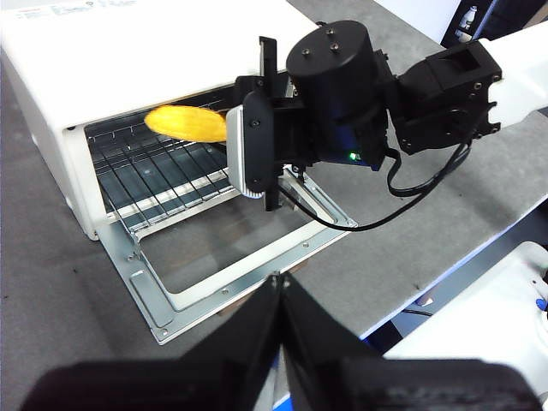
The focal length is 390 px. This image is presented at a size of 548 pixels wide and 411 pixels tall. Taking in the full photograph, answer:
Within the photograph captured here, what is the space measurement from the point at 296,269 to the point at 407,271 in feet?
0.51

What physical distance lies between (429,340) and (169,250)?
0.34 meters

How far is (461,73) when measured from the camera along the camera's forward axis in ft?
0.91

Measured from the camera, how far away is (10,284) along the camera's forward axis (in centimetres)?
43.2

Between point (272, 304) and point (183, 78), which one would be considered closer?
point (272, 304)

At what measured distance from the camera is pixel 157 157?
0.54m

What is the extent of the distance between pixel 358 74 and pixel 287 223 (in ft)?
1.02

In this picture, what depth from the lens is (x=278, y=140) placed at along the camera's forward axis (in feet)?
1.03

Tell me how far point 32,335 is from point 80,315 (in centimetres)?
4.6

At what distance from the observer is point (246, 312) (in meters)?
0.10

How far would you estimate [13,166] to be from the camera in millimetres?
531

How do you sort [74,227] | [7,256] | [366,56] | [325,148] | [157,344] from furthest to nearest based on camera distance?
1. [74,227]
2. [7,256]
3. [157,344]
4. [325,148]
5. [366,56]

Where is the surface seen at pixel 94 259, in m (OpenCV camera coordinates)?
(-0.222, 0.065, 0.468)

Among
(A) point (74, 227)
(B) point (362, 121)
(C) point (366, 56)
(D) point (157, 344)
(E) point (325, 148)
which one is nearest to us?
(C) point (366, 56)

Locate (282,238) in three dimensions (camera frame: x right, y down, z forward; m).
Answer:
(0.003, 0.041, 0.493)

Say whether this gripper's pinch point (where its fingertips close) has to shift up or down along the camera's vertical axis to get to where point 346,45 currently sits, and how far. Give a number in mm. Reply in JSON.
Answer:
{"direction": "up", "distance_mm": 138}

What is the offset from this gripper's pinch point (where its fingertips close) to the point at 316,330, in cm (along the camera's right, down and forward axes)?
(0.7, -0.1, -3.4)

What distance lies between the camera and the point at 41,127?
0.38m

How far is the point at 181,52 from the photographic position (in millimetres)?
417

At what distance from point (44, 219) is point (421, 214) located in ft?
1.74

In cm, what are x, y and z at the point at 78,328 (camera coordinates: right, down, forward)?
(-21.5, 13.0, 41.6)

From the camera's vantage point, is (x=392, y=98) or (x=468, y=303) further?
(x=468, y=303)

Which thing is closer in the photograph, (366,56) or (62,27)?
(366,56)

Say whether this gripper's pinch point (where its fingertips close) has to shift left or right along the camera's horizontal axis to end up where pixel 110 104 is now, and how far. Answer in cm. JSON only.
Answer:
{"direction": "left", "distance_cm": 15.3}

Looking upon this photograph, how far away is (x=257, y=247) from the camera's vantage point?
0.52m

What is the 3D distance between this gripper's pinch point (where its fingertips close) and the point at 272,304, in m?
0.02

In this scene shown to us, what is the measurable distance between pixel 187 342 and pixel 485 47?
0.39 metres
